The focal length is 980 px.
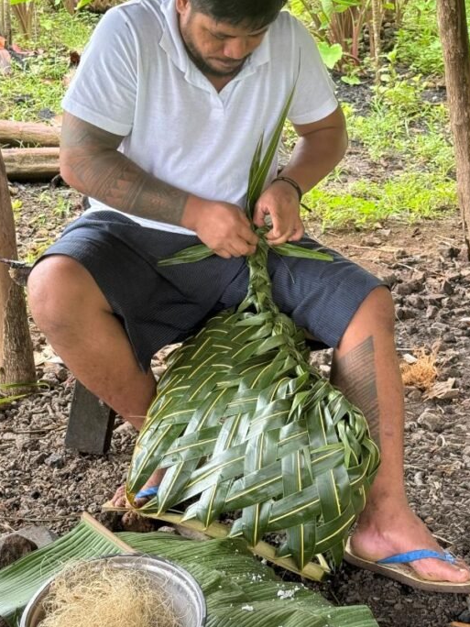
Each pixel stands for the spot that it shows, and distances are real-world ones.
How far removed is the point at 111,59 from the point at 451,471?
136 cm

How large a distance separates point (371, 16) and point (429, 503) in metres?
4.88

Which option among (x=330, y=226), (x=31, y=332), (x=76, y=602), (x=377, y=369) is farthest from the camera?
(x=330, y=226)

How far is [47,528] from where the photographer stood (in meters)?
2.34

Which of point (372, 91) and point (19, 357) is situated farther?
point (372, 91)

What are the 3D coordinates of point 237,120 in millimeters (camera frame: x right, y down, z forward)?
(7, -477, 2409)

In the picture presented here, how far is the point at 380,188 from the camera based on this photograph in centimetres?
478

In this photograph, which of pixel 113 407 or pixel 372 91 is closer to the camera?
pixel 113 407

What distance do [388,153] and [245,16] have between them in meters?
3.28

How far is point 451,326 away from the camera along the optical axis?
345 cm

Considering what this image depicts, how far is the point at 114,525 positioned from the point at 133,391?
0.32 meters

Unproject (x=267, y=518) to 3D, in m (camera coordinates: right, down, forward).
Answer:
(0.07, 0.40, 1.96)

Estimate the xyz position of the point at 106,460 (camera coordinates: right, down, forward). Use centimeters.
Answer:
(-34, 39, 267)

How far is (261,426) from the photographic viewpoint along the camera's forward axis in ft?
6.65

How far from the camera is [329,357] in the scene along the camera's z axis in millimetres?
3331

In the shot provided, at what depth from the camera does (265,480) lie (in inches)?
77.6

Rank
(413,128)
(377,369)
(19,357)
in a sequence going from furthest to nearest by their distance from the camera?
1. (413,128)
2. (19,357)
3. (377,369)

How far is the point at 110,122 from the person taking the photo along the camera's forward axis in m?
2.33

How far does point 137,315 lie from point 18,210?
2345 mm

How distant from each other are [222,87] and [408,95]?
373cm

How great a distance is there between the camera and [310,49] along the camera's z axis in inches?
98.1

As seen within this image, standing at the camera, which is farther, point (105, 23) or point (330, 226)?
point (330, 226)

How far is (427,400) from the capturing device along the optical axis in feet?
9.73
